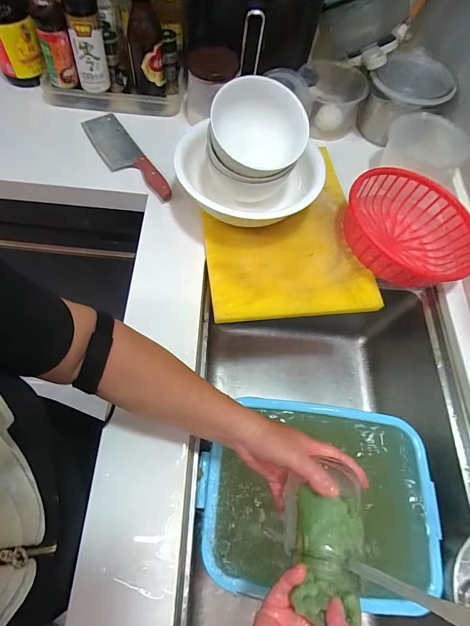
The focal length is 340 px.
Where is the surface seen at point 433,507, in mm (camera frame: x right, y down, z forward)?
(282, 283, 506)

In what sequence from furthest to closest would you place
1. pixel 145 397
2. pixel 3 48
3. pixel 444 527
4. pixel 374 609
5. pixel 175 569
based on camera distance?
1. pixel 3 48
2. pixel 444 527
3. pixel 374 609
4. pixel 175 569
5. pixel 145 397

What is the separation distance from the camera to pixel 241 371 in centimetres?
74.7

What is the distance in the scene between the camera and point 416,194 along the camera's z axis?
2.218 feet

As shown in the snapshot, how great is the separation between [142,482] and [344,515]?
0.778 ft

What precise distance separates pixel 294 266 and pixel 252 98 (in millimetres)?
264

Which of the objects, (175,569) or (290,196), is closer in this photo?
(175,569)

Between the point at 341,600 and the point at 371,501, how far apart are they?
0.749ft

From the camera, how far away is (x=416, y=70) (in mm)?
733

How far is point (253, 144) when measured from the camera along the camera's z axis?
57.1cm

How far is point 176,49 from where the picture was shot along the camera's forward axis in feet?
2.408

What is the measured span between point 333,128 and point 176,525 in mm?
828

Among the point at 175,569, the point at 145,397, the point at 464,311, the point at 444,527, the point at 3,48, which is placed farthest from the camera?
the point at 3,48

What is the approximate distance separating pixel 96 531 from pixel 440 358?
591mm

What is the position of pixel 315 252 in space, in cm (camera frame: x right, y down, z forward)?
(13.4, -10.2, 60.4)

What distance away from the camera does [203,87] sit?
2.201ft

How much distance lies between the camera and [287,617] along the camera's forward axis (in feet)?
1.018

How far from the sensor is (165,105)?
749mm

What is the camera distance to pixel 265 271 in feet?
1.895

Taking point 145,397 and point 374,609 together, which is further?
point 374,609

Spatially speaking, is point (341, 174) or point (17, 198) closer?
point (17, 198)

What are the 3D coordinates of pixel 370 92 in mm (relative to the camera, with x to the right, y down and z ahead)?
(260, -432, 709)

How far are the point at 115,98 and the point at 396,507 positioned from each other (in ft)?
3.021
